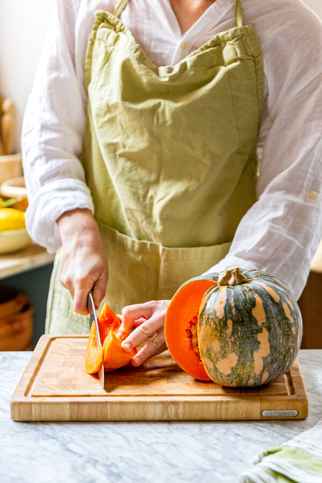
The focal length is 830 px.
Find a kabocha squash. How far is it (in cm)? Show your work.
Location: (239, 328)
Opposite edges: (165, 330), (301, 328)
Size in pixels = √((301 − 165)² + (330 − 328)²) = 136 px
Real size ≈ 17.1 cm
Depth = focal length × real size / size in pixels = 830 × 17.1 / 136 = 104.4 cm
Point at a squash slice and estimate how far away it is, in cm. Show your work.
Location: (108, 344)
Opposite edges: (105, 372), (107, 304)
Size in pixels = √((107 − 105)² + (372 − 304)²) = 68 px
Real size ≈ 9.3 cm
Depth = focal length × real size / size in pixels = 830 × 9.3 / 68 = 113.5 cm
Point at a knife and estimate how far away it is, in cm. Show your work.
Location: (95, 319)
Opposite edges: (90, 290), (103, 388)
Size in pixels = √((103 − 90)² + (388 − 290)²) = 99 px
Real size ≈ 14.9 cm
Depth = focal length × real size / size in pixels = 830 × 14.9 / 99 = 124.9 cm
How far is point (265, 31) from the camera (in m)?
1.35
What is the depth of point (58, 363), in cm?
116.3
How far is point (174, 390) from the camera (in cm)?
107.5
